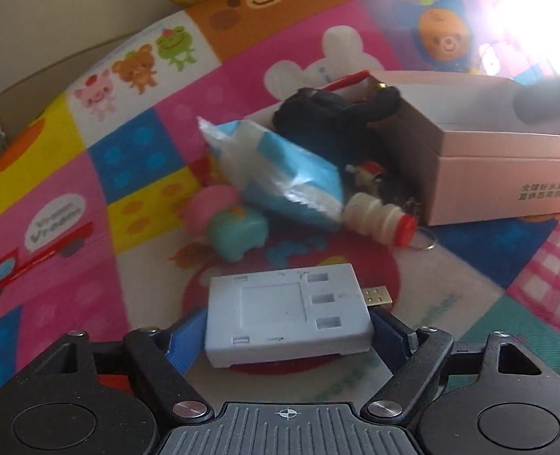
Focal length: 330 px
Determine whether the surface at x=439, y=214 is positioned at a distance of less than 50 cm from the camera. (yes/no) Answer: Yes
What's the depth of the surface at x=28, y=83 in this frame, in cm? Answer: 84 cm
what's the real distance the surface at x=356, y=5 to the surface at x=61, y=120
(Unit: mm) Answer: 409 mm
